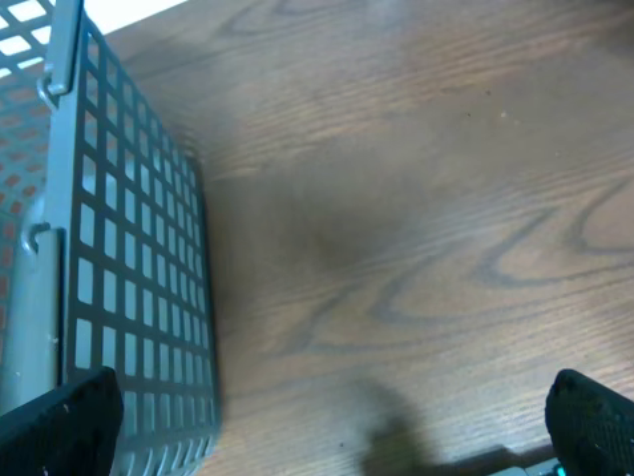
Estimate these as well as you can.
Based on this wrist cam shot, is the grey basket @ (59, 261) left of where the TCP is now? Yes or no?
yes
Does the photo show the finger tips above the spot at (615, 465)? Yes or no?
yes
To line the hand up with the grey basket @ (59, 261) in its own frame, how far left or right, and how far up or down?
131mm to the left, 26mm down
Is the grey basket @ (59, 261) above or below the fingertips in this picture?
above
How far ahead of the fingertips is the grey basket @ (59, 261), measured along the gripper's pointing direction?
107mm
